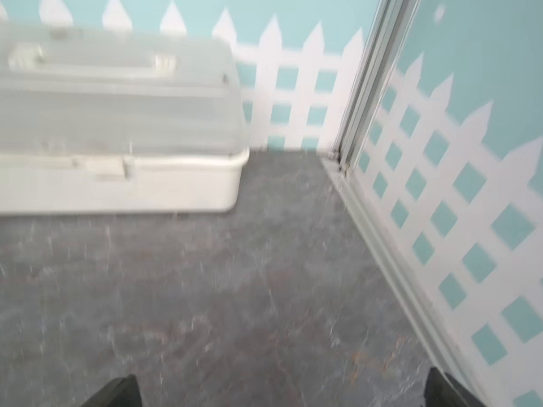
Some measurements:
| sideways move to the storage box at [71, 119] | Left 17.6cm |
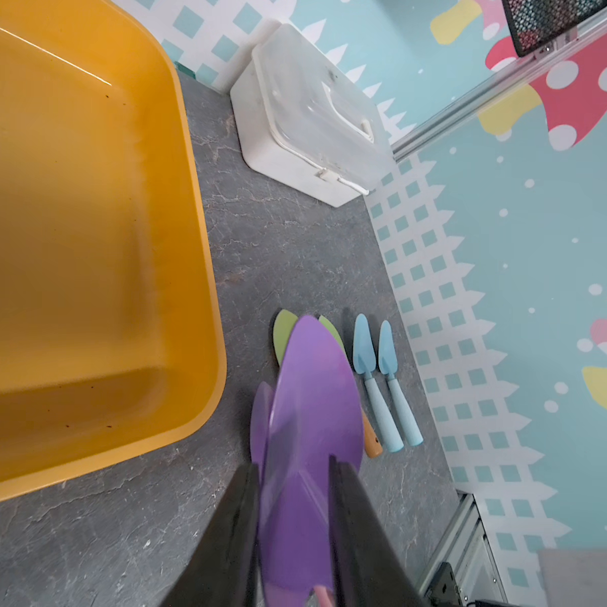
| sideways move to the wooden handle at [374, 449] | Right 11.3cm |
